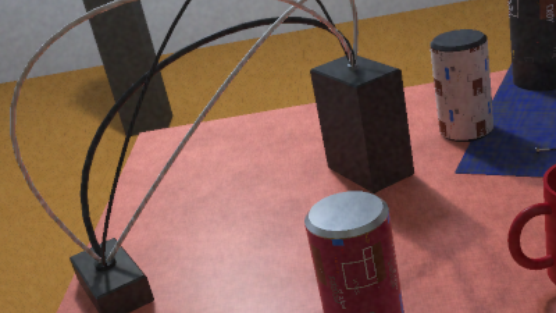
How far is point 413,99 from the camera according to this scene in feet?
3.454

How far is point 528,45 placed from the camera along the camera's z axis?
38.31 inches

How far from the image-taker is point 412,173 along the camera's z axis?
2.810 ft

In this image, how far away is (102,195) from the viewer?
271.5cm

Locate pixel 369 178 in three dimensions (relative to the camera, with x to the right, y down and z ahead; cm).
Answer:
(10.1, 2.5, 83.3)

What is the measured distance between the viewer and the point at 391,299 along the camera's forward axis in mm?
588

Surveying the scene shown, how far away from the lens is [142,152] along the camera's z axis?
1.074 metres

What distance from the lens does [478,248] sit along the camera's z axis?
708 millimetres

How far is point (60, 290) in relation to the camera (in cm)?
220.2

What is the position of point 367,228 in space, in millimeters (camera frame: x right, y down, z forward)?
(66, 54, 554)

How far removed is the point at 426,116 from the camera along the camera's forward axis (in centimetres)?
99.5
